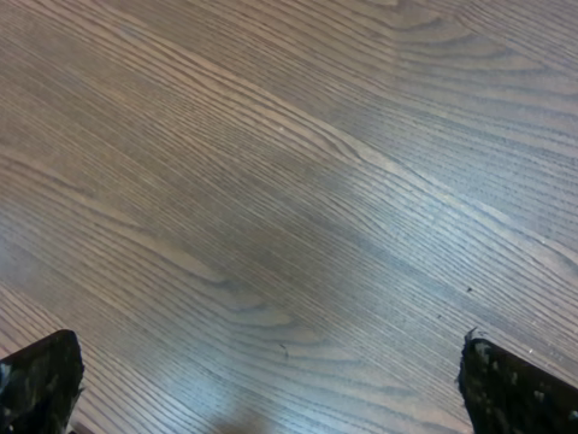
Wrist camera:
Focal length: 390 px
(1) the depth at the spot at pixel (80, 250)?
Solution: about 36.4 cm
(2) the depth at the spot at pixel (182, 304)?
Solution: about 35.1 cm
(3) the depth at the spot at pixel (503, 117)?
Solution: about 32.3 cm
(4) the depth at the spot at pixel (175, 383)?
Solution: about 35.1 cm
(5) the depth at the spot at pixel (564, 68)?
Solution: about 31.9 cm
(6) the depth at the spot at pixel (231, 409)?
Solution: about 34.4 cm
